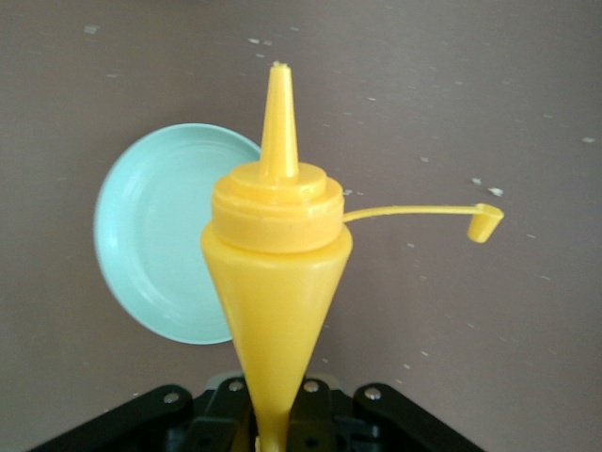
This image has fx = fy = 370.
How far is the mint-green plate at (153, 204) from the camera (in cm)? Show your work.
True size ≈ 19.4 cm
Opposite edges: (154, 332), (186, 124)
Apparent size = √((186 − 154)² + (332 − 124)²) = 210 px
Distance from the camera = focal length × true size / apparent size = 370 × 19.4 / 210 = 34.2 cm
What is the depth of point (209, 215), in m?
0.346
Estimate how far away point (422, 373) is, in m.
0.322
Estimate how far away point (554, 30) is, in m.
0.285
